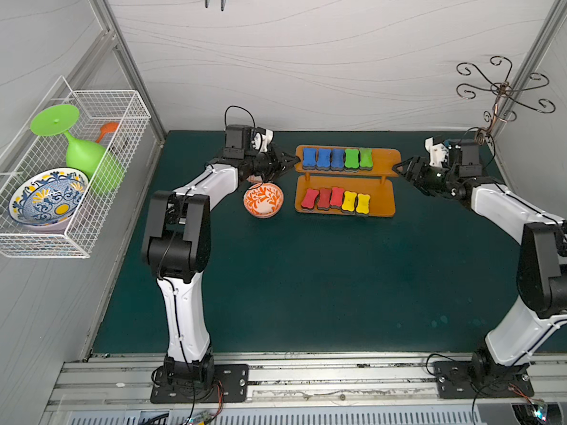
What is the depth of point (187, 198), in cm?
58.7
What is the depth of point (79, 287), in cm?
83.6
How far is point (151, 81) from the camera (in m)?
1.09
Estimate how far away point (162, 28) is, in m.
0.95
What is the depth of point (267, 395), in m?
0.74
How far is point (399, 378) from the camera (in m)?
0.77
